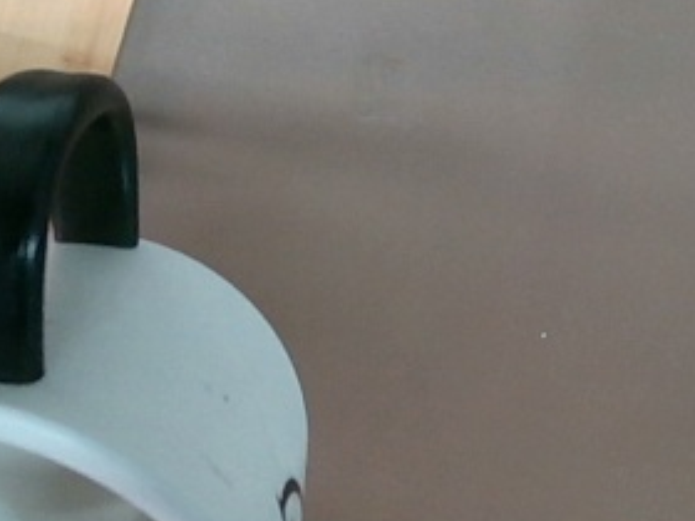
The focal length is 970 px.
Q: Which of the two, the black handle or the surface at <569, 31>, is further from the camera? If it isn't there, say 'NOT_FOUND'.
A: The surface at <569, 31>
